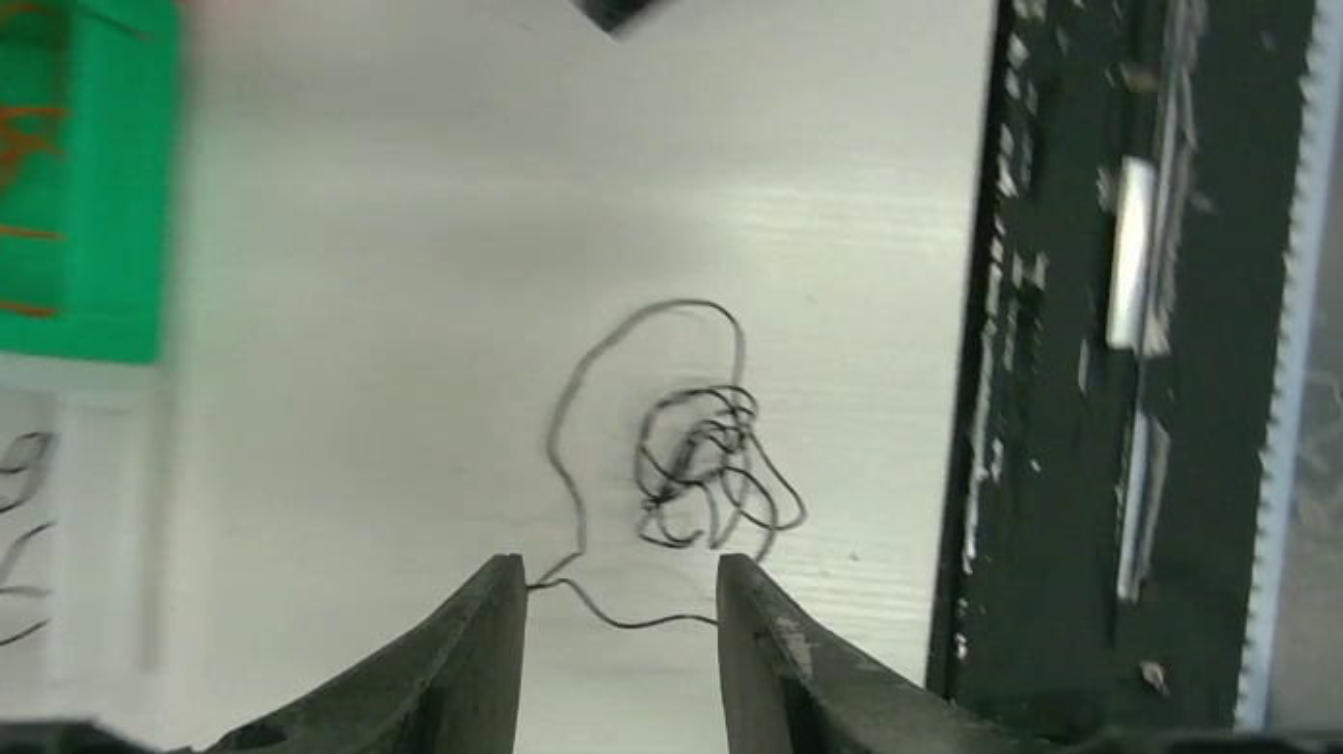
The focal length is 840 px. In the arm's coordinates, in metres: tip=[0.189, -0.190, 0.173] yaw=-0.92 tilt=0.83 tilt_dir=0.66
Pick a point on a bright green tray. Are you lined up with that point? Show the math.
Bright green tray: at (91, 56)
Spot straight below the gripper: (628, 490)
Offset right in the picture ~ -0.164 m
Offset up in the picture ~ 0.140 m
Picture right, in the arm's axes = (cos(yaw), sin(yaw)) = (cos(-0.92), sin(-0.92)) = (0.606, -0.796)
Picture up, in the arm's axes = (-sin(yaw), cos(yaw)) = (0.796, 0.606)
Move = offset right * picture right + offset up * picture up = -0.164 * (0.606, -0.796) + 0.140 * (0.796, 0.606) = (0.012, 0.215) m
Goal = tip + move = (0.189, -0.190) + (0.012, 0.215) = (0.201, 0.025) m
Length of the move = sqrt(0.012**2 + 0.215**2) = 0.215 m
Lined up (within 0.02 m)? 0.215 >= 0.02, so no
